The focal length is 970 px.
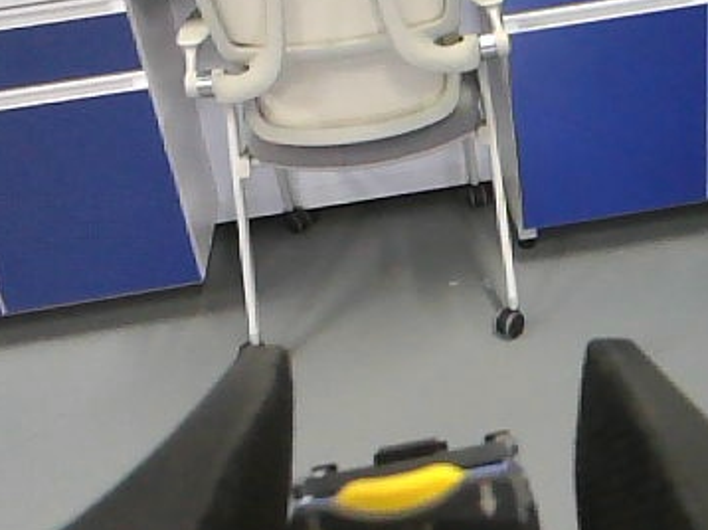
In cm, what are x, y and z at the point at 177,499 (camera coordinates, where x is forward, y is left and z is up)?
(8.6, 1.5, -1.9)

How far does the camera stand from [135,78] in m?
1.820

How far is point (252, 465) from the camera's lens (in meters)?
0.095

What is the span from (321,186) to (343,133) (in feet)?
2.082

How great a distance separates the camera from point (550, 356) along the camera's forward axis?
69.48 inches

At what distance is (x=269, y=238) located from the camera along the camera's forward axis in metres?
2.321

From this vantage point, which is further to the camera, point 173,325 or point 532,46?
point 173,325

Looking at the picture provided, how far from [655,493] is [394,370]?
5.706 feet

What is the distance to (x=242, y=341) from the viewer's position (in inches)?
76.52

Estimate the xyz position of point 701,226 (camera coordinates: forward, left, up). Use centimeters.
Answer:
(202.9, -73.6, 7.9)

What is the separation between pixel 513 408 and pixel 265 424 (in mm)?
1607

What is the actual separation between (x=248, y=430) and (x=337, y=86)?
1.589m

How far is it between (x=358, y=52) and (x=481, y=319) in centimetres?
60.0

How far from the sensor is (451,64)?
63.04 inches

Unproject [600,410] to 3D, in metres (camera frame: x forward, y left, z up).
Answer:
(0.107, -0.027, -0.016)

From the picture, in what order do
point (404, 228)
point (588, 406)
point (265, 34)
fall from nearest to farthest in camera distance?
1. point (588, 406)
2. point (265, 34)
3. point (404, 228)

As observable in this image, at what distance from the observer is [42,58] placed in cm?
179.6

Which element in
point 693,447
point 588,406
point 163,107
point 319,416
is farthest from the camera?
point 163,107

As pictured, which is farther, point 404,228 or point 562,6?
point 404,228

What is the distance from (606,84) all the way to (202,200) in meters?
0.872

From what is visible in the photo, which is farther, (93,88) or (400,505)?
(93,88)

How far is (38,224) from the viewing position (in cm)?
197.6

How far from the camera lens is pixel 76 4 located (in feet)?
5.728
